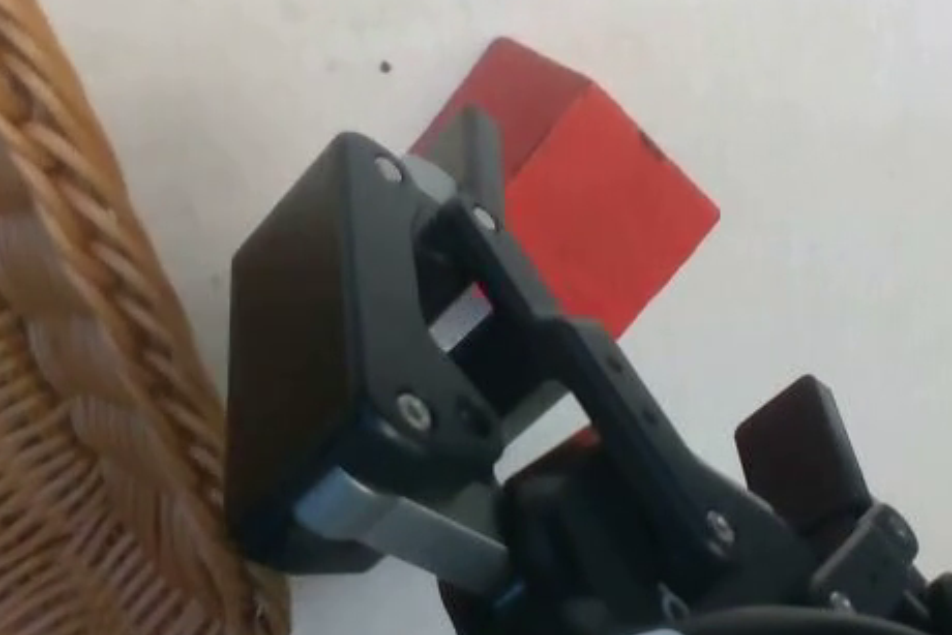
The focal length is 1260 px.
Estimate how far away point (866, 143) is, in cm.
34.8
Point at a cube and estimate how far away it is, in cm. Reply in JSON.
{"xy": [586, 191], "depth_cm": 27.3}
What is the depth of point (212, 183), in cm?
28.8
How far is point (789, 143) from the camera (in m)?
0.339
